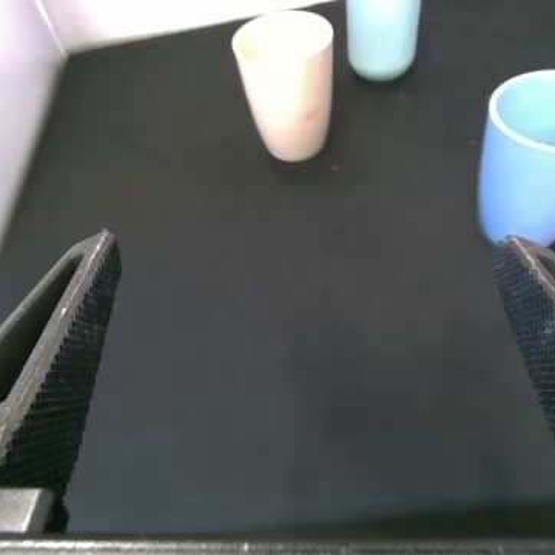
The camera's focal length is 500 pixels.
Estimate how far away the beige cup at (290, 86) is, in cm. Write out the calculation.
Real size: about 7.3 cm
Endpoints: (244, 86), (332, 86)
Size in the image = 332 - 244 = 88 px
Distance = focal length * real size / size in the image = 500 * 7.3 / 88 = 41.5 cm
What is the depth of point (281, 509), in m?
0.279
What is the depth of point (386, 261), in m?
0.365
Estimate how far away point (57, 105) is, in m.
0.587
